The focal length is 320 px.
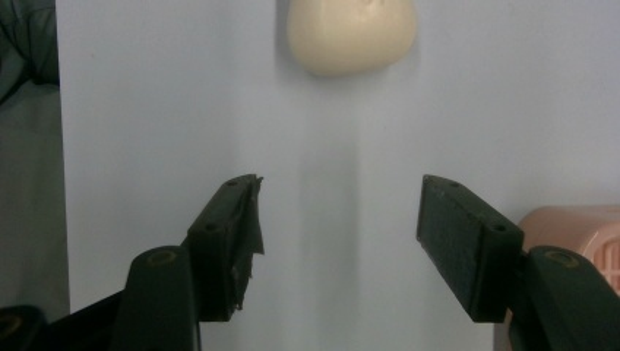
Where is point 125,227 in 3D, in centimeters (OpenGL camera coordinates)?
(-8.2, -2.3, -14.1)

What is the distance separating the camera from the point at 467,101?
0.15 metres

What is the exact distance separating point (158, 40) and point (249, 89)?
0.142 ft

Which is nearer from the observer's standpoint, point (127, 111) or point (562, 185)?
point (127, 111)

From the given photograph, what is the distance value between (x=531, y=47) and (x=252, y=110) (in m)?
0.14

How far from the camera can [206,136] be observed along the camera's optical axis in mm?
141

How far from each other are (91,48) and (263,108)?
7.6 cm

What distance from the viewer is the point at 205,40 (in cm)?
13.8

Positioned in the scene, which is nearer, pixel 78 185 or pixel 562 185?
pixel 78 185

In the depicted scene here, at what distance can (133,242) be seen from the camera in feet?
0.46

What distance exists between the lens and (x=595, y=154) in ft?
0.53

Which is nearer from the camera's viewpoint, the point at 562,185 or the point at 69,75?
the point at 69,75

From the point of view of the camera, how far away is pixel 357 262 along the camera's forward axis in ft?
0.50

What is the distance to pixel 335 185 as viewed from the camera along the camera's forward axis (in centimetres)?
14.8

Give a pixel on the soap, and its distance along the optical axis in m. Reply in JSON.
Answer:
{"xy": [351, 32], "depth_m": 0.119}

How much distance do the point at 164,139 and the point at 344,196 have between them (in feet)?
0.28

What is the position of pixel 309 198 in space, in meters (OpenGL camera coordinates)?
(0.000, -0.011, -0.148)

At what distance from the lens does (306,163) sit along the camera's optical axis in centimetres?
14.6
